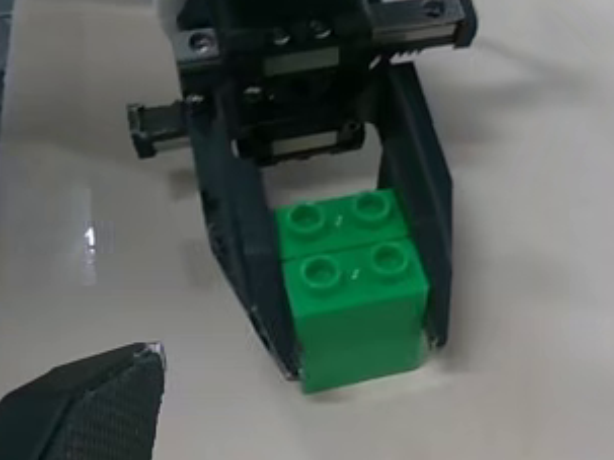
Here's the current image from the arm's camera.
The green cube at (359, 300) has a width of 2.9 centimetres.
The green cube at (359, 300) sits 17.5 centimetres from the camera.
